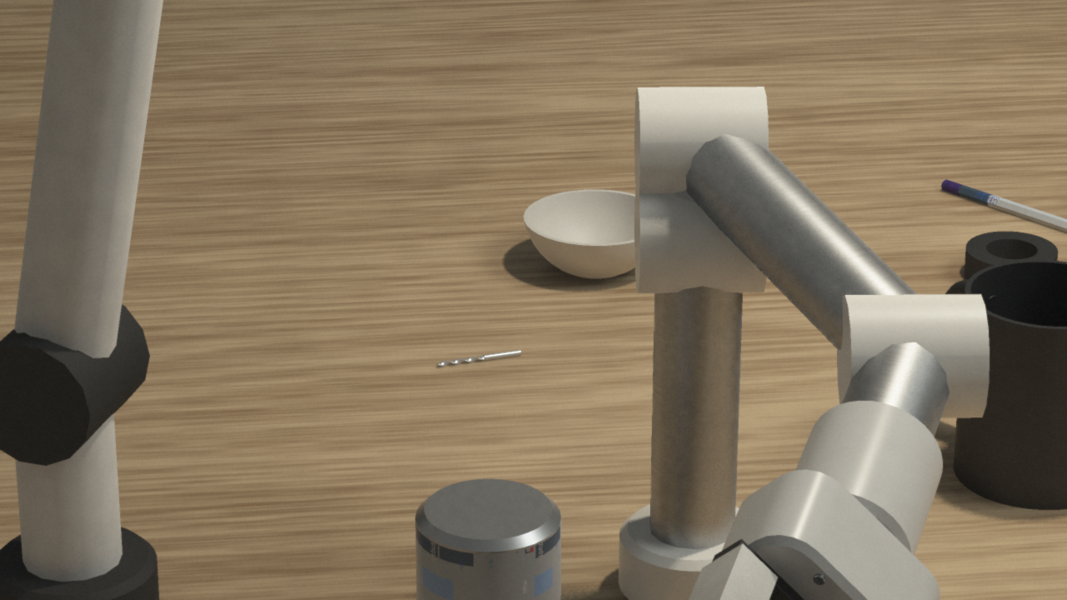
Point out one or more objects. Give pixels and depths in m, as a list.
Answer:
- mug [1020,388]: 1.630 m

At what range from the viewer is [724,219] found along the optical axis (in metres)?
1.45

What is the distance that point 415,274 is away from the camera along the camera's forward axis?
6.352 ft

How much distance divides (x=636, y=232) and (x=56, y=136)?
0.939 feet

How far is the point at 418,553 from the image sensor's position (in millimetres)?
1398

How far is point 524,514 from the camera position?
4.573 feet

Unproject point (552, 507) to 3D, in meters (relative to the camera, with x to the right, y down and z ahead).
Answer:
(0.008, 0.094, 1.400)

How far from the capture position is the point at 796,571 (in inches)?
48.39

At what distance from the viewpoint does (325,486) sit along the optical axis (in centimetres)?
167.9

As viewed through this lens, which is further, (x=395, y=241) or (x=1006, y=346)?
(x=395, y=241)

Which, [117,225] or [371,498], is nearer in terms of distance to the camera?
[117,225]

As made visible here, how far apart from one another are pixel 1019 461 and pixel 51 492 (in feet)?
1.69

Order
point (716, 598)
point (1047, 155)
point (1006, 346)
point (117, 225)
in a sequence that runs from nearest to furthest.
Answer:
point (716, 598)
point (117, 225)
point (1006, 346)
point (1047, 155)

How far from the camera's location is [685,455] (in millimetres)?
1523

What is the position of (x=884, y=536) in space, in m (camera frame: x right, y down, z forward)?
(0.143, 0.096, 1.258)

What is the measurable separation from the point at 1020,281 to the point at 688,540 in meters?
0.28

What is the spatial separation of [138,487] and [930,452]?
0.53m

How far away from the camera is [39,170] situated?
1.43m
